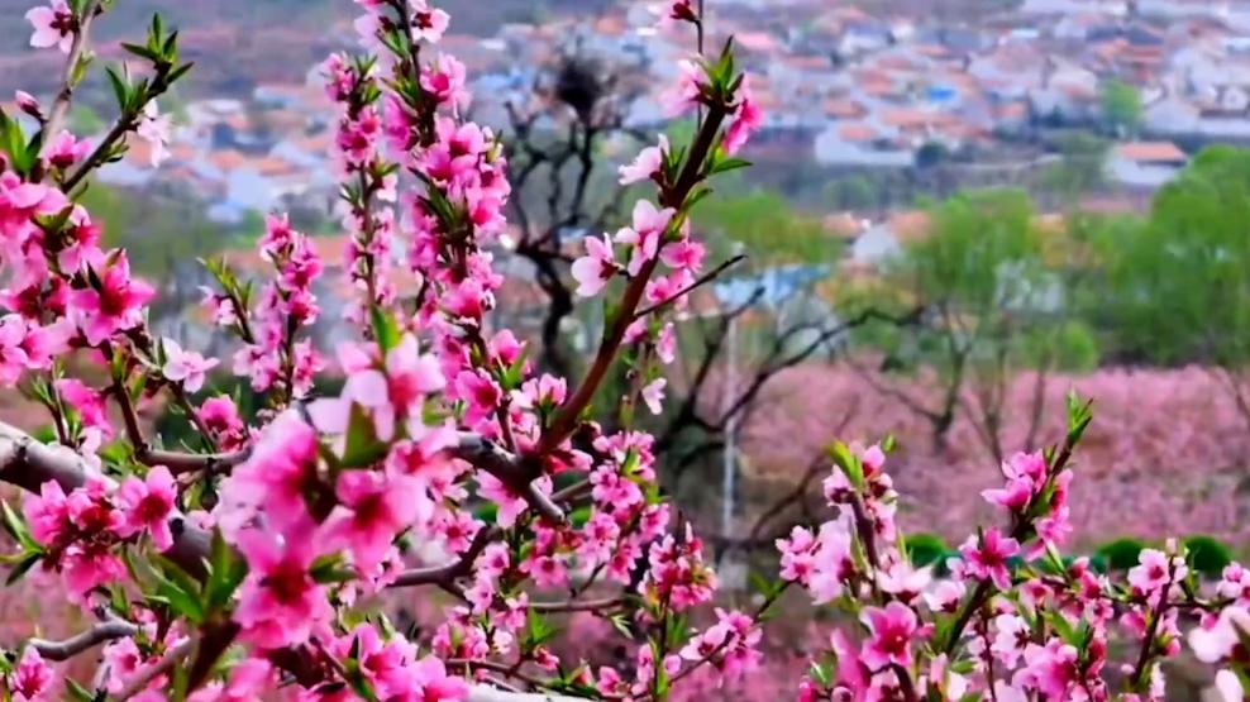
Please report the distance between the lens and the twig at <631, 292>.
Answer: 120.6 centimeters
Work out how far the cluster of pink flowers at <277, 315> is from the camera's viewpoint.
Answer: 164.3 centimeters
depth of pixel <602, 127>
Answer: 246.2 centimeters
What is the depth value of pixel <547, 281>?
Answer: 242.5 centimeters
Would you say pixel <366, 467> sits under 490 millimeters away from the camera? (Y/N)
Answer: N
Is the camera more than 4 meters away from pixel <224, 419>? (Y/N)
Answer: N
